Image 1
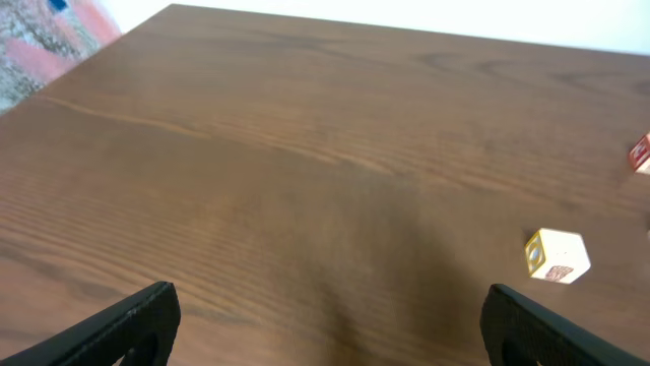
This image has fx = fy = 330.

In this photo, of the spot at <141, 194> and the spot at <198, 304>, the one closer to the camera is the spot at <198, 304>.
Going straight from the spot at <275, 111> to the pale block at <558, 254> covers 0.332 m.
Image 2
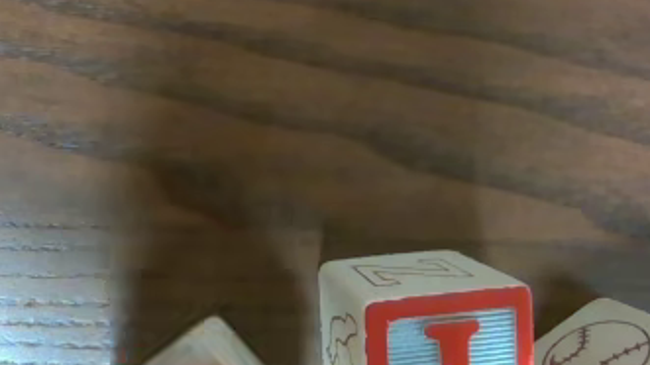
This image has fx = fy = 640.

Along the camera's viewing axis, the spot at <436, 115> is 0.140 m out.
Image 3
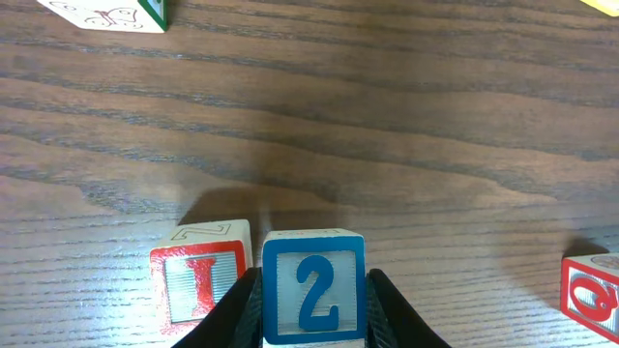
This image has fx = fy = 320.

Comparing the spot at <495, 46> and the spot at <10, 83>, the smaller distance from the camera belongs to the spot at <10, 83>.
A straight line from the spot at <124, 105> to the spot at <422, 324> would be 0.125 m long.
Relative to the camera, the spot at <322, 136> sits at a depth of 0.133 m.
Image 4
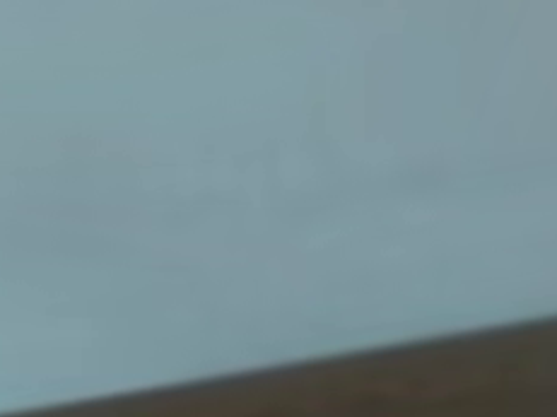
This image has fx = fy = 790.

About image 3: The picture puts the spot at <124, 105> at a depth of 0.121 m.
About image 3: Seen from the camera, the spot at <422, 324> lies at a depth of 0.062 m.
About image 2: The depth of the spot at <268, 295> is 0.134 m.
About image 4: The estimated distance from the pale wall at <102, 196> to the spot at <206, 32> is 0.145 m.
